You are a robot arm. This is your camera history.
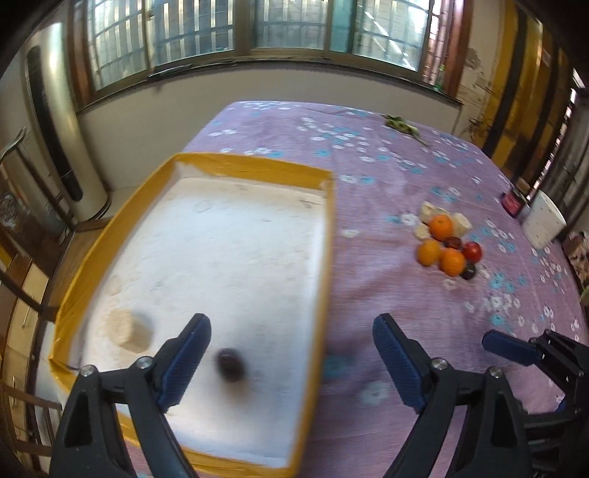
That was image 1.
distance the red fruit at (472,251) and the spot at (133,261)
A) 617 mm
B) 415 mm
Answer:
B
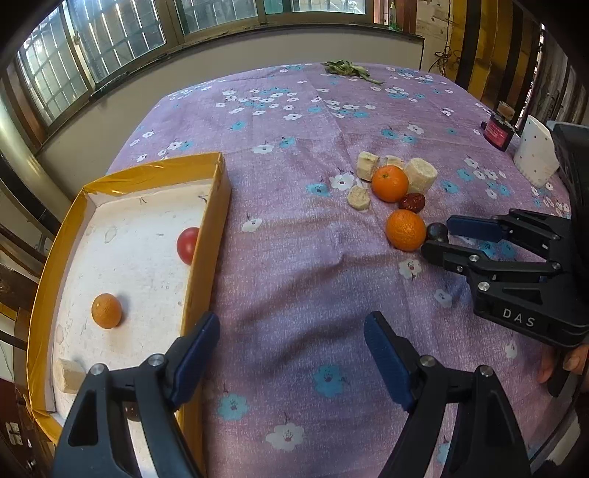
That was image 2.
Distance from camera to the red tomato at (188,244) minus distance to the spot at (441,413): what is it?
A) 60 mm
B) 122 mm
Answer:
B
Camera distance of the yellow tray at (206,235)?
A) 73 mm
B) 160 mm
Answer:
B
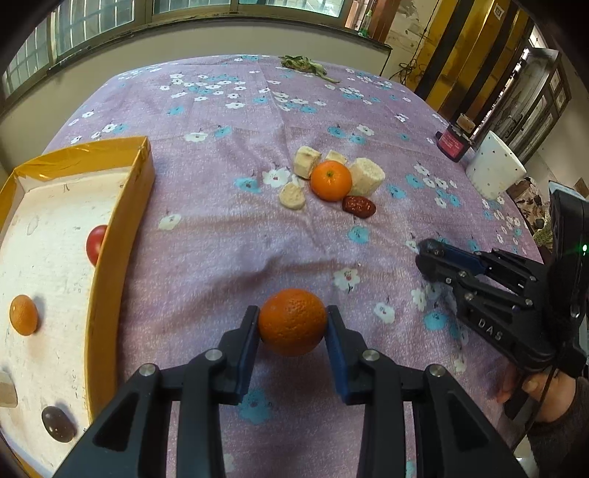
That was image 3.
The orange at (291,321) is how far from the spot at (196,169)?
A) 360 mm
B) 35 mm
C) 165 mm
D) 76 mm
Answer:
C
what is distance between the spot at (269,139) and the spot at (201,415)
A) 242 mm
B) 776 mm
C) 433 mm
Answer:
A
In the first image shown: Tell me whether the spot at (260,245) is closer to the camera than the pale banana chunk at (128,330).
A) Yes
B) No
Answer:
B
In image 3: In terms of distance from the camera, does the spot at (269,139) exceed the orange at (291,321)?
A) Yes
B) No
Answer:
A
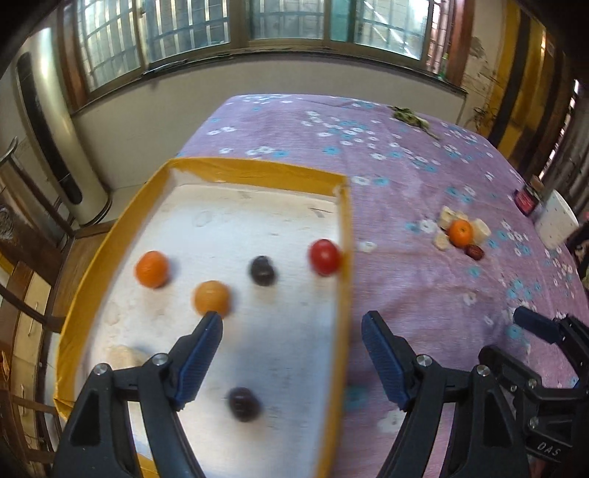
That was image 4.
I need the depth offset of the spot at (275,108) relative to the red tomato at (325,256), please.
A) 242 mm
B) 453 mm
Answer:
A
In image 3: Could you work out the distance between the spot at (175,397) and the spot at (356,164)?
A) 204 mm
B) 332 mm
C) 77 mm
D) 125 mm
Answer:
A
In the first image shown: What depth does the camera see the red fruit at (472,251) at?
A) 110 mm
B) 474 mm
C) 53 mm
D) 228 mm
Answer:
D
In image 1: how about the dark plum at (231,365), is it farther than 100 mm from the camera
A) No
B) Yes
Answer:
B
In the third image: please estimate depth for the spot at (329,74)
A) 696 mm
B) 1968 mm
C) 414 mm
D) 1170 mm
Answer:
C
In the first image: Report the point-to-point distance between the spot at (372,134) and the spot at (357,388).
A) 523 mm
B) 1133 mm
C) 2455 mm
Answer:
A
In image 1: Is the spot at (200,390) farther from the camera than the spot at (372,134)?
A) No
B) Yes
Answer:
A
